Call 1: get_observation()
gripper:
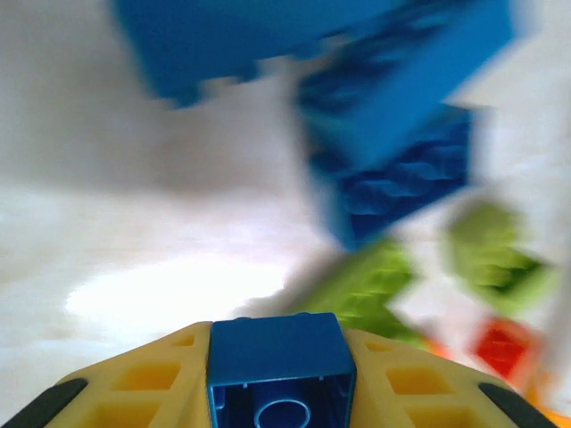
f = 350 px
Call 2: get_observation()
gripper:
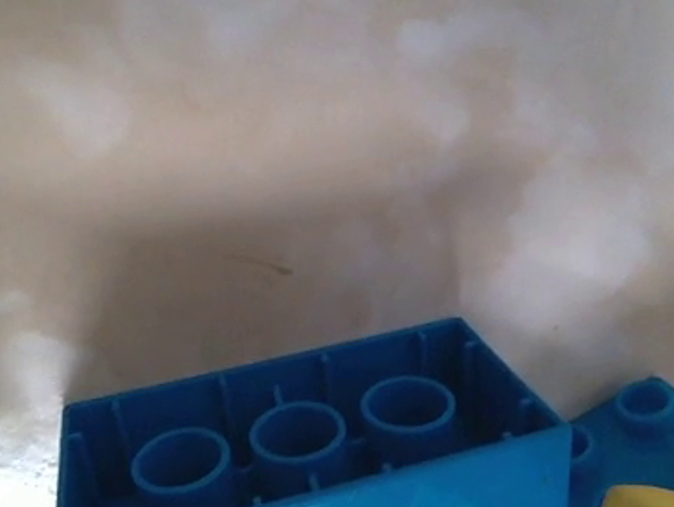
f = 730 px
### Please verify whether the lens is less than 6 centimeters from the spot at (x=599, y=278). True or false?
false

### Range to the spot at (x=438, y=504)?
9.0 centimeters

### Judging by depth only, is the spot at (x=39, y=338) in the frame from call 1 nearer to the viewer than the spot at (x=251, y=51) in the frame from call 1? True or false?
false

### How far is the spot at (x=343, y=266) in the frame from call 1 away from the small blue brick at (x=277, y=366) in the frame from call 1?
9.2 centimeters

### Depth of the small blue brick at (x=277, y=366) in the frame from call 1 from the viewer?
7.1 centimeters

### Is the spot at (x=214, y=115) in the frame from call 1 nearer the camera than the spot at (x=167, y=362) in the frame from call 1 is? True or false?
false

